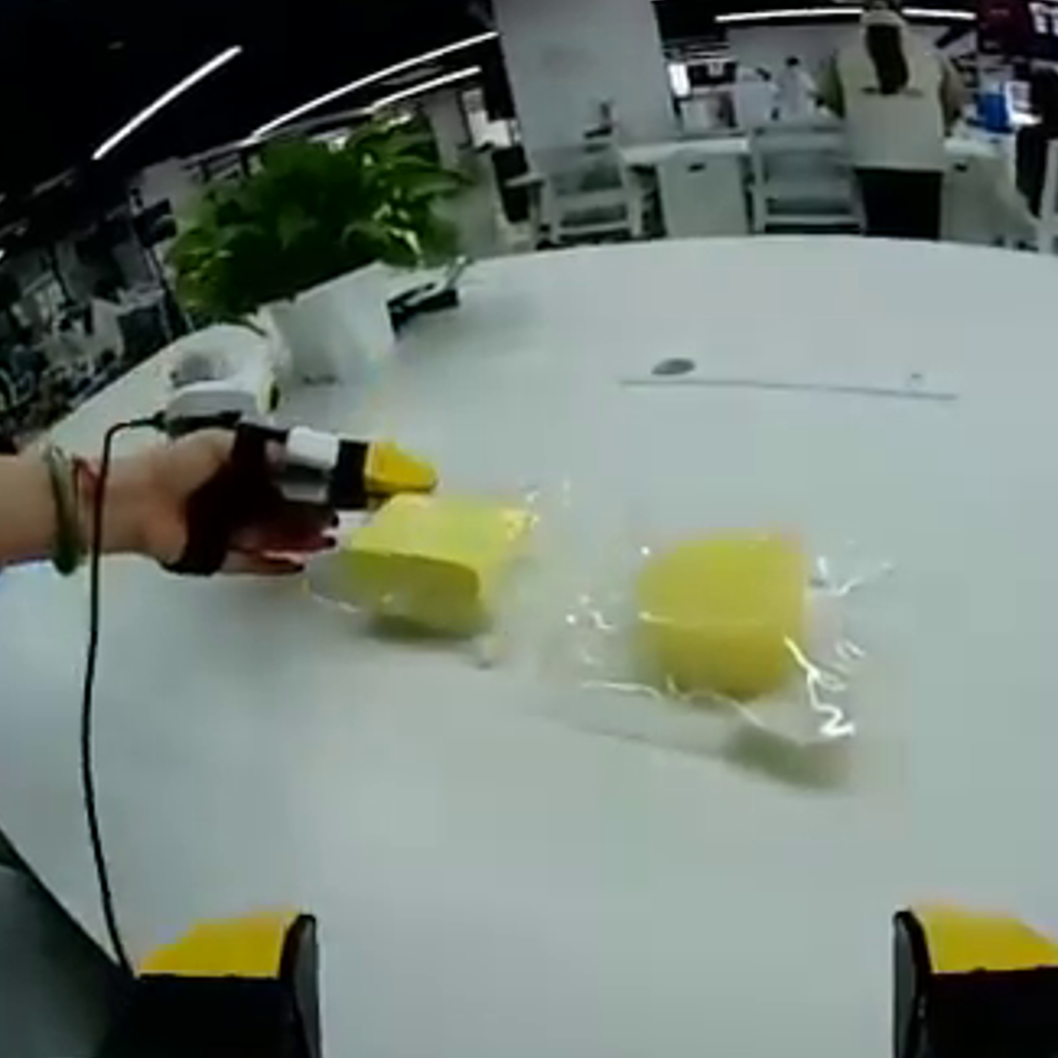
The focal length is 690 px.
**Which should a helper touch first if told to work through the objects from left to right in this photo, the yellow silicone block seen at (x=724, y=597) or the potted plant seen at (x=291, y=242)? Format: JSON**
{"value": "the potted plant"}

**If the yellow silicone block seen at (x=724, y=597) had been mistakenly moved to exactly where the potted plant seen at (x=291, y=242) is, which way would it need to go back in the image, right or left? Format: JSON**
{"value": "right"}

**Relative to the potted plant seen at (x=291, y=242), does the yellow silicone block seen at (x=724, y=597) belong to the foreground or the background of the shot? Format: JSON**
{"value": "the foreground"}

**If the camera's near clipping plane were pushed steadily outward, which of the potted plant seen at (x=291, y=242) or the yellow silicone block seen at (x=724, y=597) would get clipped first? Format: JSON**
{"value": "the yellow silicone block"}

